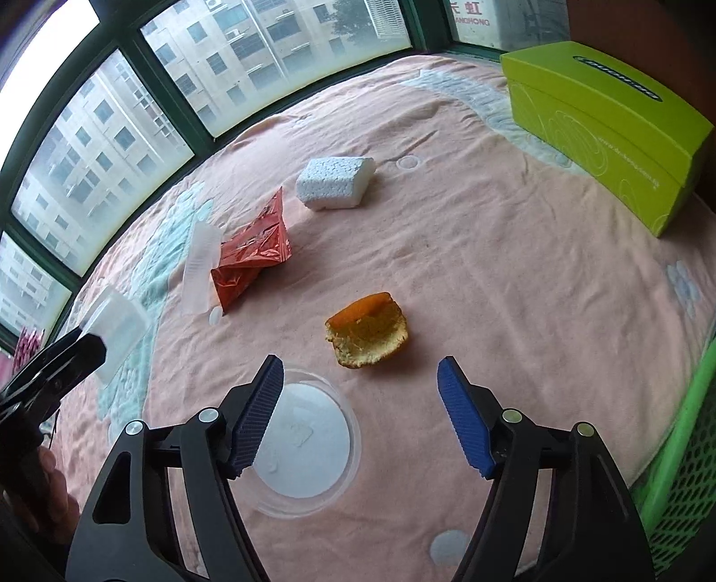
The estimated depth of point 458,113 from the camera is 0.28 meters.
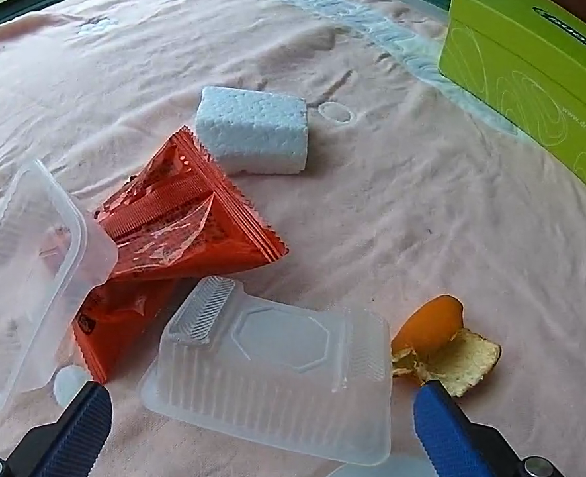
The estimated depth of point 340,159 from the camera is 0.24 meters.
